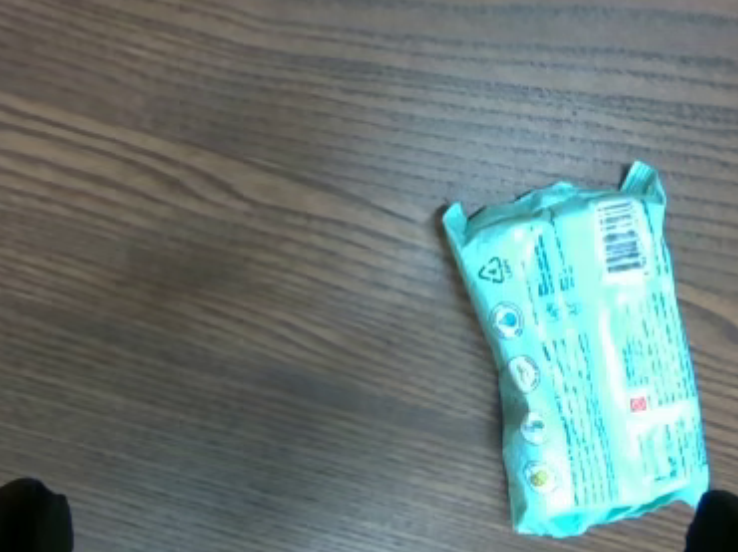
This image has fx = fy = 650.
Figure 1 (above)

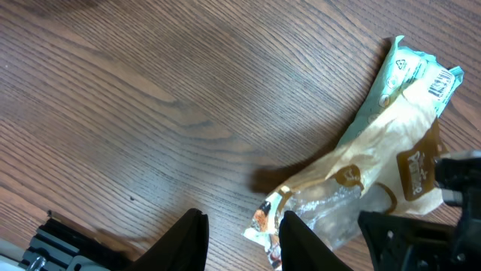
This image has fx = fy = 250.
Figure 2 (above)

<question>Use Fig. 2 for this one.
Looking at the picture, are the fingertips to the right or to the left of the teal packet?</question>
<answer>left</answer>
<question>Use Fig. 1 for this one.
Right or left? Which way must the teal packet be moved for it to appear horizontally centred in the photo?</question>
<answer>left</answer>
